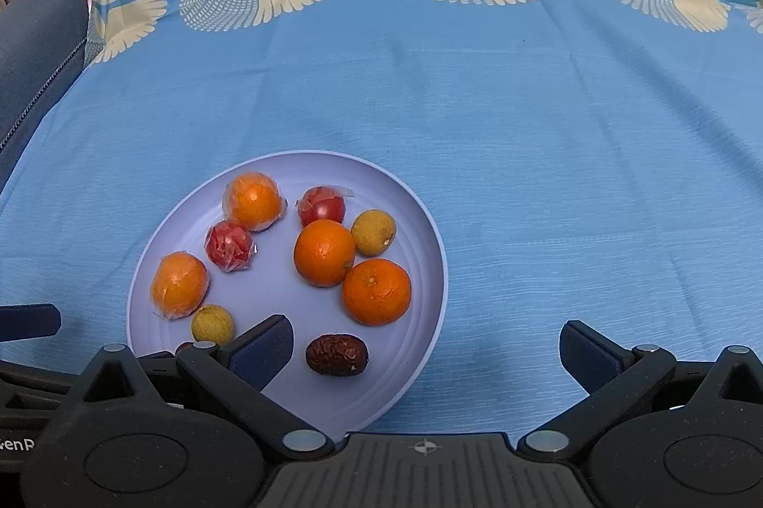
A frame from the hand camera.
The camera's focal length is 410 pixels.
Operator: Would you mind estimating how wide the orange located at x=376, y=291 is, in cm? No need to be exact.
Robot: 4 centimetres
